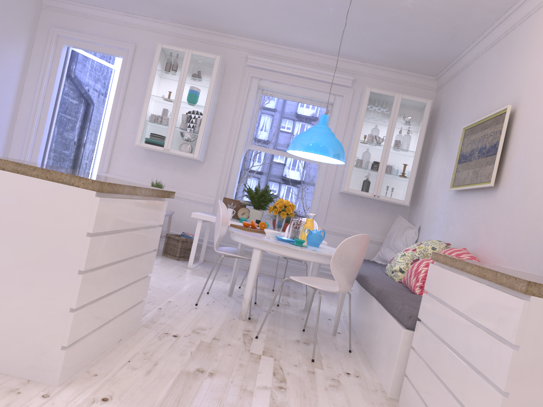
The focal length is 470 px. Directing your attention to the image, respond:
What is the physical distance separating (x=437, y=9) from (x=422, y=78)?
73.0 inches

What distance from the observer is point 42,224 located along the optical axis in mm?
1892

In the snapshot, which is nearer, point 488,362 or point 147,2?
point 488,362

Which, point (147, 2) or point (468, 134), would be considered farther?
point (147, 2)

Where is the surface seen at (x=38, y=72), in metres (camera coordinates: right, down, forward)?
(-3.11, -1.75, 6.28)

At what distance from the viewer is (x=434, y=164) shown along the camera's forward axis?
542cm

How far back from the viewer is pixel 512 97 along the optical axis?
3.67 m

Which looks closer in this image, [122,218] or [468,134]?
[122,218]

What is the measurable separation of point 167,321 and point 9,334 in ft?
4.16

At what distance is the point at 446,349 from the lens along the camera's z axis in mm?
2062

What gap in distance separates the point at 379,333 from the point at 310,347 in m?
0.48

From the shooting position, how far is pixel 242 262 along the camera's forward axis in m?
6.12

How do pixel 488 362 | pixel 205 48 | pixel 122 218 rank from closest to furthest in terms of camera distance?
pixel 488 362, pixel 122 218, pixel 205 48

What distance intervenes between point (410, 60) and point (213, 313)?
12.7 feet

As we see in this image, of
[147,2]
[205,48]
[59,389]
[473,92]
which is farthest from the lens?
[205,48]

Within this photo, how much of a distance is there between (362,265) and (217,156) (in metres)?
2.43

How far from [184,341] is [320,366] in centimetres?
83

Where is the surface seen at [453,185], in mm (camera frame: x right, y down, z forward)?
(1703, -166, 4398)

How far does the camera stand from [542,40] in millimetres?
3384

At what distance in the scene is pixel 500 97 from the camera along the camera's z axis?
3.92 metres

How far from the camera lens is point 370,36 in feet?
16.9

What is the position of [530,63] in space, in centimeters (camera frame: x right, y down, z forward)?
(192, -104, 349)

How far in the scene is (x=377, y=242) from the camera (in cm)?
605
